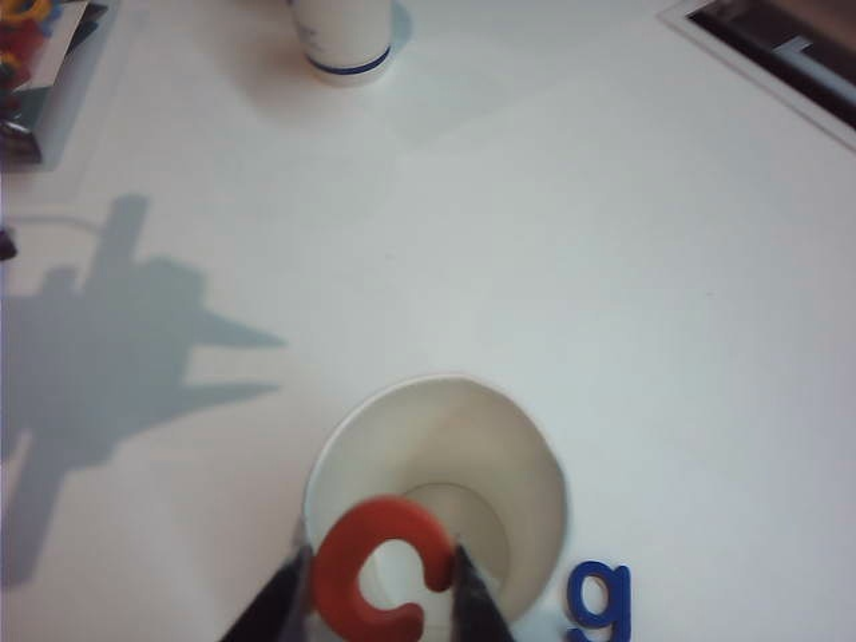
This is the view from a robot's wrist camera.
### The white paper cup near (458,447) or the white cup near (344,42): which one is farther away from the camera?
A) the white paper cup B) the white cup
B) the white cup

